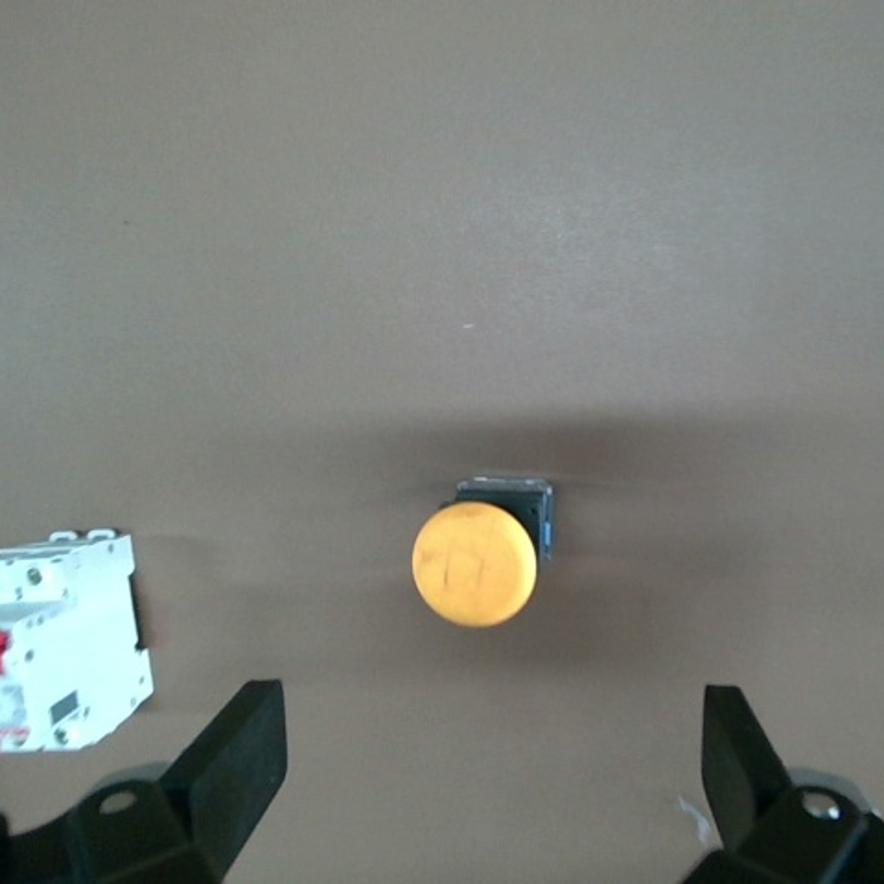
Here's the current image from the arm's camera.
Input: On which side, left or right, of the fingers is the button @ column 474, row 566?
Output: left
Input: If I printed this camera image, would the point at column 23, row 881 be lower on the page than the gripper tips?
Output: yes
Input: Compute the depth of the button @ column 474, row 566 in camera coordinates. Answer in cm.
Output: 22.0cm
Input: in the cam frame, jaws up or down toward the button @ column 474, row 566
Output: up
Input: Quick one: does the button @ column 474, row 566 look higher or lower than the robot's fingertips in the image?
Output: higher
